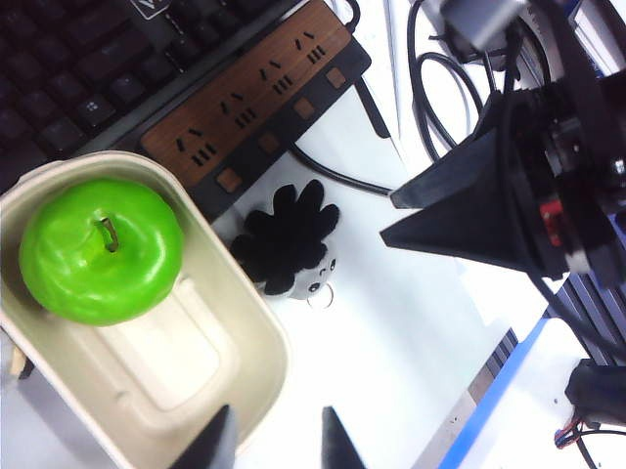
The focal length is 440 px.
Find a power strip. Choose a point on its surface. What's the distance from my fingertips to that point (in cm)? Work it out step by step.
Where the fingertips would meet: pixel (277, 413), depth ≈ 9.5 cm
Power strip: pixel (236, 126), depth ≈ 30.7 cm
Forward = object depth − fingertip depth = 30.7 − 9.5 = 21.2 cm
Right of the fingertips ≈ -5.0 cm
Down from the fingertips ≈ -11.3 cm
Straight-line distance = √(forward² + right² + down²) = √(21.2² + (-5.0)² + (-11.3)²) = 24.5 cm
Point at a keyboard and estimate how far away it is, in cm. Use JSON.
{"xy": [90, 67], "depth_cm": 25.8}
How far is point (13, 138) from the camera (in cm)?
23.4
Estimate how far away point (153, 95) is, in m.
0.28
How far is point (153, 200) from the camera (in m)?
0.24
